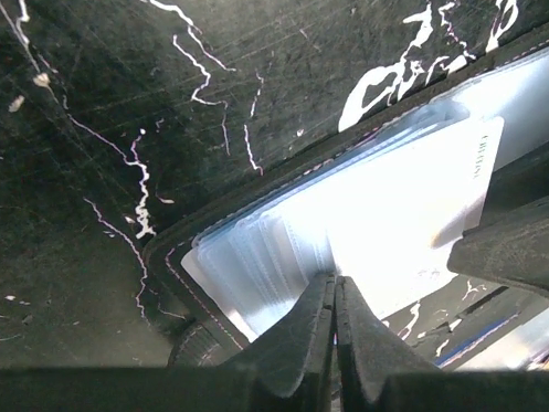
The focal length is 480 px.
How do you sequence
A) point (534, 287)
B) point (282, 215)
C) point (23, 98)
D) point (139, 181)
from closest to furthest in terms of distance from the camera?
1. point (23, 98)
2. point (139, 181)
3. point (282, 215)
4. point (534, 287)

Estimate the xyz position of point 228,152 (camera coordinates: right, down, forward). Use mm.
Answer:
(-10, -11, 106)

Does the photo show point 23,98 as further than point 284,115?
No

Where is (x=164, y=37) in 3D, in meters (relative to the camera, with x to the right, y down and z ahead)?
(-0.018, -0.027, 0.082)

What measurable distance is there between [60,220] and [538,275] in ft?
0.440

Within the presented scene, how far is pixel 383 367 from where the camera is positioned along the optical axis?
76 mm

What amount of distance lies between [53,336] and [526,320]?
1.426 ft

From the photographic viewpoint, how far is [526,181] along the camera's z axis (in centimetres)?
15.2

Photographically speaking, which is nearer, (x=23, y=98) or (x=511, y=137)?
(x=23, y=98)

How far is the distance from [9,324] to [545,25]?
0.154 metres

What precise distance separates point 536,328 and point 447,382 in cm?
55.4

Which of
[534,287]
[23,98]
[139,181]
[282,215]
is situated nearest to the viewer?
[23,98]

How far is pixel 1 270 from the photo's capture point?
0.326 feet

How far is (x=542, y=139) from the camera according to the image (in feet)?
0.519

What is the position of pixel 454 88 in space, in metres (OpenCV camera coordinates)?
(0.049, -0.032, 0.124)

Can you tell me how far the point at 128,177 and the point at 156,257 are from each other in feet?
0.082

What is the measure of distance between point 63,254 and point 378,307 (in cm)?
11.1

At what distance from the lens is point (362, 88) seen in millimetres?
111

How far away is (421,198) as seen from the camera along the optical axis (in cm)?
13.6

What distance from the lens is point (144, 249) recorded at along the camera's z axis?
11.4 centimetres

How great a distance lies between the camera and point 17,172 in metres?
0.087

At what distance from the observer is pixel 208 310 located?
13.9 centimetres

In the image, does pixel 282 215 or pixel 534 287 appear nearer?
pixel 282 215
